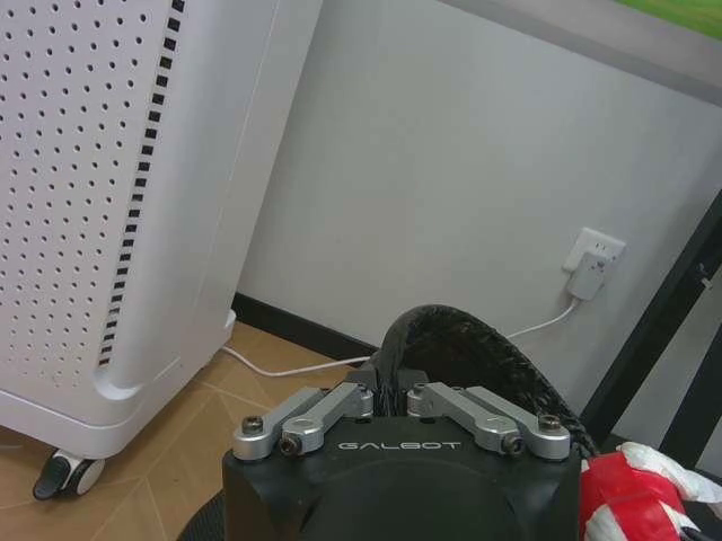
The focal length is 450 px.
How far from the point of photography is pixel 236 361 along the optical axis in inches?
31.64

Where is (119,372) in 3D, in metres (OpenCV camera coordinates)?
(-0.240, 0.093, 0.434)

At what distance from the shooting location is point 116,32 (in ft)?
1.081

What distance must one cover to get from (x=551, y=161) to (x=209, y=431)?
0.709 metres

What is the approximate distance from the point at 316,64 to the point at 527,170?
0.418 meters

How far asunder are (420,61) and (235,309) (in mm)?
595

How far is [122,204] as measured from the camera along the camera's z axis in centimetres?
36.8

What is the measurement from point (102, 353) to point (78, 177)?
0.164 meters

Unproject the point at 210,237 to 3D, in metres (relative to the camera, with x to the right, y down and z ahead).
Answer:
(-0.170, -0.045, 0.491)

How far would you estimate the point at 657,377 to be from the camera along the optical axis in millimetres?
871

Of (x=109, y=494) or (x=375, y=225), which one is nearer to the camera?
(x=109, y=494)

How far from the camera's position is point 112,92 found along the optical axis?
34.3 centimetres

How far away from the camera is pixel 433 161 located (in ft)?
2.639

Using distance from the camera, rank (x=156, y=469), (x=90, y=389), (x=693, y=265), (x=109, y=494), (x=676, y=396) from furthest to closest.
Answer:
(x=676, y=396), (x=693, y=265), (x=156, y=469), (x=109, y=494), (x=90, y=389)

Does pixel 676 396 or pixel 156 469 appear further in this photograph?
pixel 676 396

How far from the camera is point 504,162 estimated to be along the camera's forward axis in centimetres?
79.0

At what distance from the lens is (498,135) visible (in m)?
0.779

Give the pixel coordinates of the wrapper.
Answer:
(640, 496)
